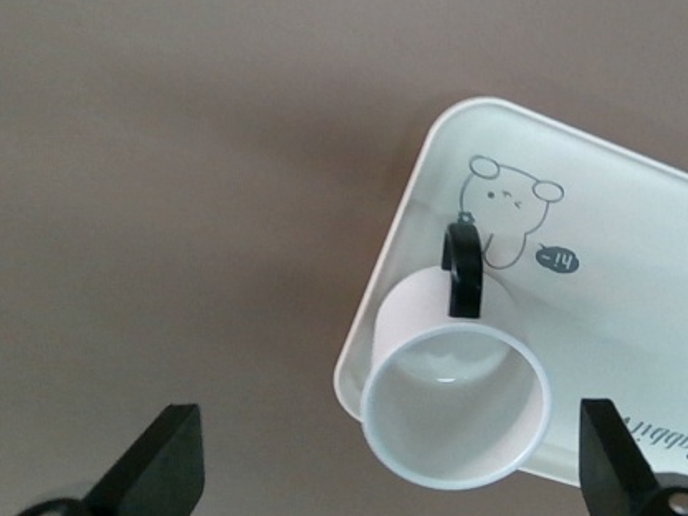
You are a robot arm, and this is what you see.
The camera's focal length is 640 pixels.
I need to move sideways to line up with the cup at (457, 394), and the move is 2.4 centimetres right.
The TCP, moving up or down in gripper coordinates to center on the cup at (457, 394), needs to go 9.8 centimetres down.
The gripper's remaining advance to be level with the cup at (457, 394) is 23.3 centimetres.
